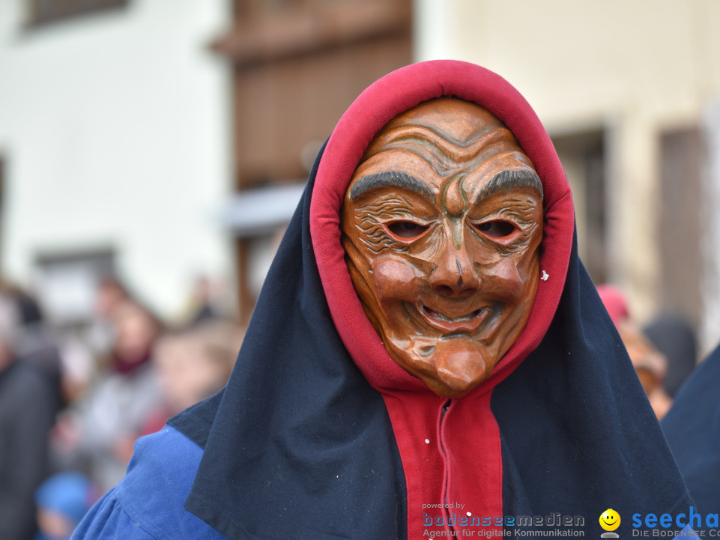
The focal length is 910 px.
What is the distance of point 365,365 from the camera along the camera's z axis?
6.44ft

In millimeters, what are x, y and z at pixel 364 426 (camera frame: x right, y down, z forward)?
(10, 343, 1999)

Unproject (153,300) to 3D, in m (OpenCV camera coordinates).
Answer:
(-2.51, 0.37, 11.13)

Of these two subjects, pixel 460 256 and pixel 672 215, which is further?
pixel 672 215

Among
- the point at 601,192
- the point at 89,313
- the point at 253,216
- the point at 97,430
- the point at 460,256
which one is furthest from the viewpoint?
the point at 89,313

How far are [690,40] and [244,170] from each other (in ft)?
18.0

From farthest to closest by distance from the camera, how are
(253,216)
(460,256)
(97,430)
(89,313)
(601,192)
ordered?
(89,313) → (253,216) → (601,192) → (97,430) → (460,256)

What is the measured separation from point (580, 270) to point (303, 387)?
69 centimetres

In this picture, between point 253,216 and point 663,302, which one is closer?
point 663,302

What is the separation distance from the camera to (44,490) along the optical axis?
5064mm

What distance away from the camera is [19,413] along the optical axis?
5.13m

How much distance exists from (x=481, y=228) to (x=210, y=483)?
2.58 feet

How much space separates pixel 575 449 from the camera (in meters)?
2.02

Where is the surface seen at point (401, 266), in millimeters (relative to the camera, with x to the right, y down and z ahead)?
(88, -8, 1918)

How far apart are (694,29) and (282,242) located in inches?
234

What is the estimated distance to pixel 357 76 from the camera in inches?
385

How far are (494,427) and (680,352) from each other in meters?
3.16

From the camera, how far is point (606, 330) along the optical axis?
2133 mm

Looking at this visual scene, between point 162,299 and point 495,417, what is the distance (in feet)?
30.9

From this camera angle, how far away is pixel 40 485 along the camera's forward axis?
508 centimetres

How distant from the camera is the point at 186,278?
427 inches

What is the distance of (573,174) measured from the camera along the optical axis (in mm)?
8193

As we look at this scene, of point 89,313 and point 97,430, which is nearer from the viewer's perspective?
point 97,430
